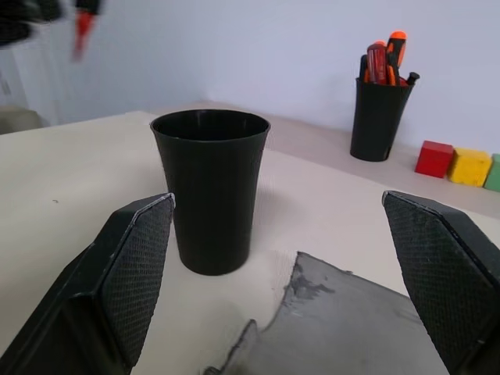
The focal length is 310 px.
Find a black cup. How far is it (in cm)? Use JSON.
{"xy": [212, 202], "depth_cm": 20.7}
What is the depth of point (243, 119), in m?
0.244
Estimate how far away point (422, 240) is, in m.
0.079
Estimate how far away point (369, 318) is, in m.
0.203
